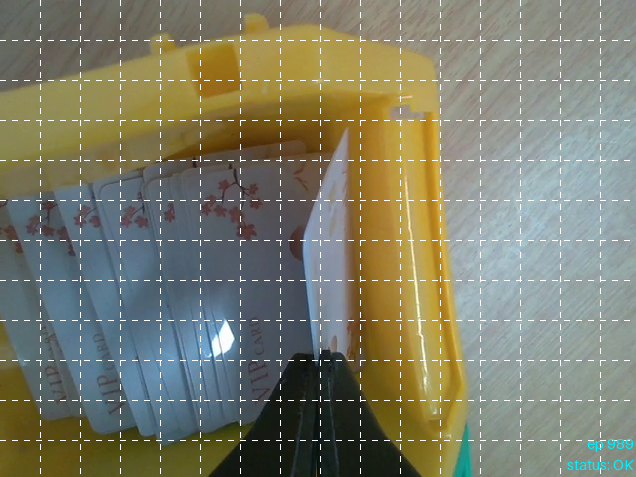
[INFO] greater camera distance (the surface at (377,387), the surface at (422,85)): The surface at (377,387).
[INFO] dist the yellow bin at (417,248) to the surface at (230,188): 2 inches.
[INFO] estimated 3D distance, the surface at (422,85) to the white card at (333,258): 2 inches.
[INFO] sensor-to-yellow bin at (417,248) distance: 4 inches.
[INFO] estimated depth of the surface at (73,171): 4 inches.
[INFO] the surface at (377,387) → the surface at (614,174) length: 5 inches.
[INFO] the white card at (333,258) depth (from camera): 4 inches.
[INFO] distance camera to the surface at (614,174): 6 inches.
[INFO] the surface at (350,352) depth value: 5 inches.
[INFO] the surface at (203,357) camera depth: 5 inches.
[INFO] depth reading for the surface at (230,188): 4 inches.
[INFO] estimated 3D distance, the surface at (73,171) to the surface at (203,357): 3 inches.
